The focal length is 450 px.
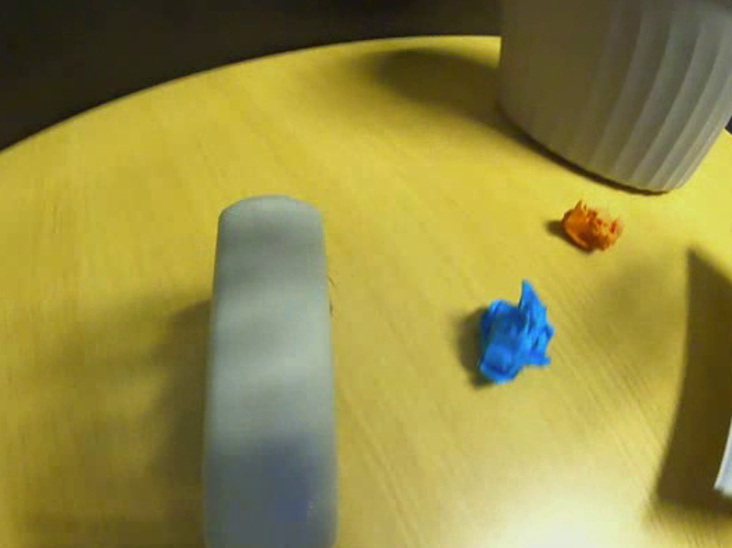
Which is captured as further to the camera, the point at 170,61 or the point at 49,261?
the point at 170,61

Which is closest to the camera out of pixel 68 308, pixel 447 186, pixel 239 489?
pixel 239 489

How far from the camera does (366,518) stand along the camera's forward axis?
0.15m

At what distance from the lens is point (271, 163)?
272 mm

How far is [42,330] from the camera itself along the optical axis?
18.5 centimetres

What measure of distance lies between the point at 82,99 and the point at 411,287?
311mm

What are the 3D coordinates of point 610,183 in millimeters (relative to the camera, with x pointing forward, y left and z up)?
(306, -193, 89)

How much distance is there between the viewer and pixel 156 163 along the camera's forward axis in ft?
0.89

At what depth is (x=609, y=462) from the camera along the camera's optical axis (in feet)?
0.55

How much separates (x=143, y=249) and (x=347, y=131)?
16.7cm

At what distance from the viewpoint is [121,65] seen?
0.28 meters

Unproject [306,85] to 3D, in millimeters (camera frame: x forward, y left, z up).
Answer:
(341, 39, 181)

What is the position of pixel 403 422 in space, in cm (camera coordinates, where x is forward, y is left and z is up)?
(17.3, -1.7, -6.8)

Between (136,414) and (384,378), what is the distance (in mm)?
110

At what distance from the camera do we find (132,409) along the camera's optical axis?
0.535ft

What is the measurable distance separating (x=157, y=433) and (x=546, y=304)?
20.1 centimetres

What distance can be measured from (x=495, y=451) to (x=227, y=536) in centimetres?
12.2

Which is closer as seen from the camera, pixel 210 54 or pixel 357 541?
pixel 357 541

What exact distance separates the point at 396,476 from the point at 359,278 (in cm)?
10.8

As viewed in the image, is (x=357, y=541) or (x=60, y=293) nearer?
(x=357, y=541)

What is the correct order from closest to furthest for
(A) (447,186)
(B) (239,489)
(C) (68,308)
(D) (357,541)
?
(B) (239,489)
(D) (357,541)
(C) (68,308)
(A) (447,186)

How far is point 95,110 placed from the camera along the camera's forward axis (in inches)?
12.28

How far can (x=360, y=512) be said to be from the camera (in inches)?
5.78
